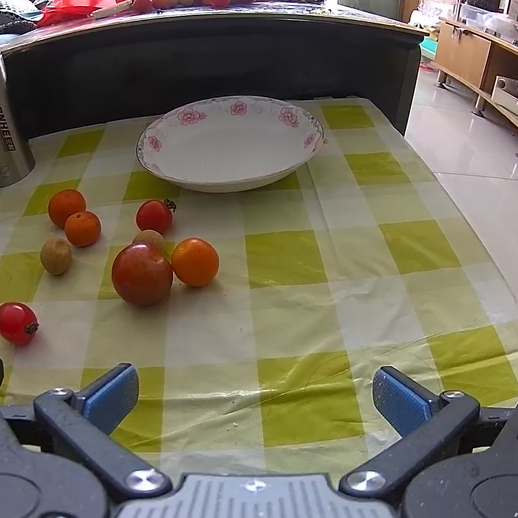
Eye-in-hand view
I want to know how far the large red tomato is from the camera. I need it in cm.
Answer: 23.0 cm
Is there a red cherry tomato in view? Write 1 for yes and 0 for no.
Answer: 1
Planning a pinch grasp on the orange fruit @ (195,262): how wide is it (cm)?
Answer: 3.4 cm
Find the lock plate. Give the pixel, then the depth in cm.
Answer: Can't see any lock plate
